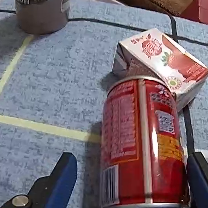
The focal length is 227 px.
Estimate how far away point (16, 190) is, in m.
0.124
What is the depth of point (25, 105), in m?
0.166
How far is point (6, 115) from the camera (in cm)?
15.7
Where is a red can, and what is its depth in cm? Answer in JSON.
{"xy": [143, 146], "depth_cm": 11.2}
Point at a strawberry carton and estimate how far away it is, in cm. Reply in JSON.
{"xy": [163, 62], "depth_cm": 18.4}
